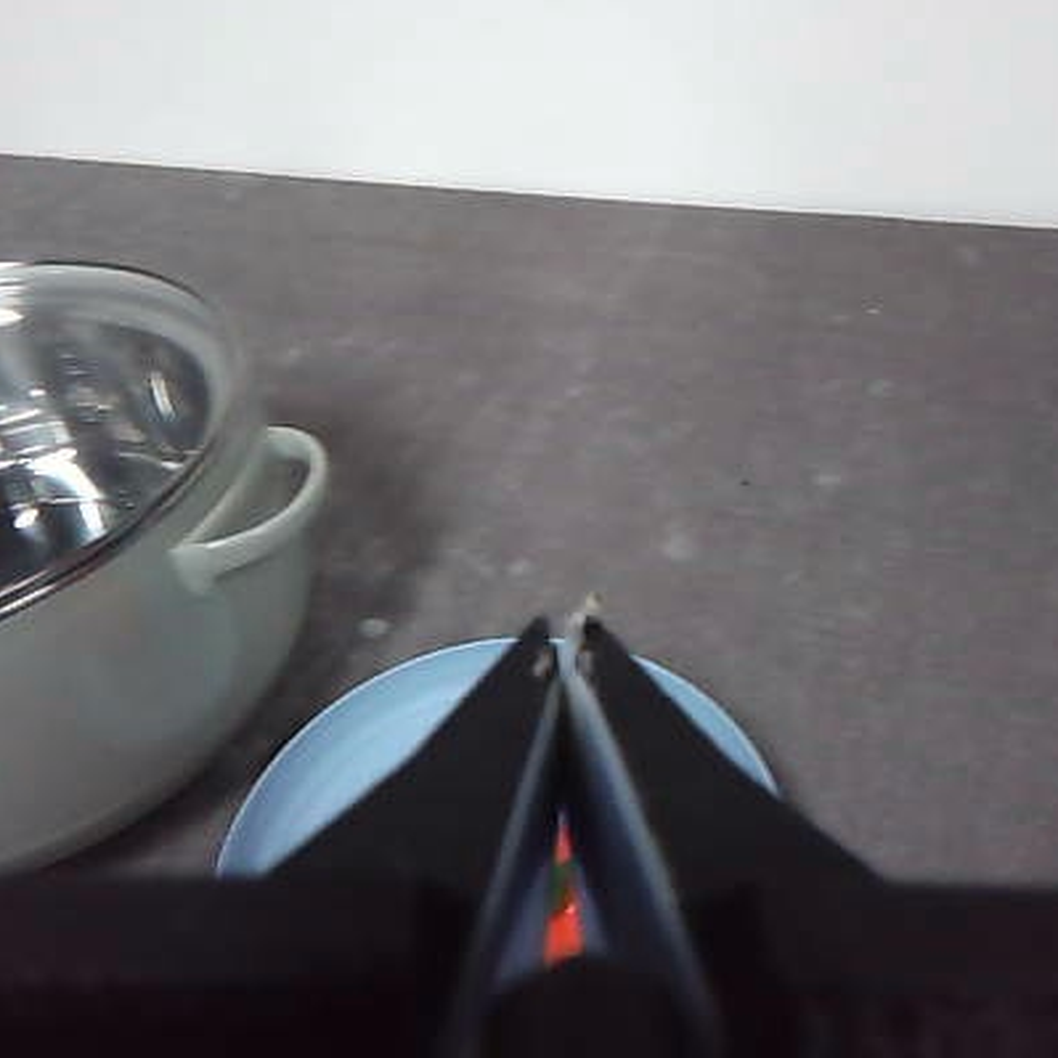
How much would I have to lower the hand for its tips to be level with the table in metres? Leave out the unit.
0.295
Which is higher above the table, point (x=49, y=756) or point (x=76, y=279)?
point (x=76, y=279)
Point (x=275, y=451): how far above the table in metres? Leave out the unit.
0.116
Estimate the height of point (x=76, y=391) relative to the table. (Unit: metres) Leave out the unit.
0.101
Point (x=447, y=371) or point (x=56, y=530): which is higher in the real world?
point (x=56, y=530)
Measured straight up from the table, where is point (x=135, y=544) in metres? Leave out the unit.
0.131
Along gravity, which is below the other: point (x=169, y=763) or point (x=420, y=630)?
point (x=420, y=630)
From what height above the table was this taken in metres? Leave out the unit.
0.397
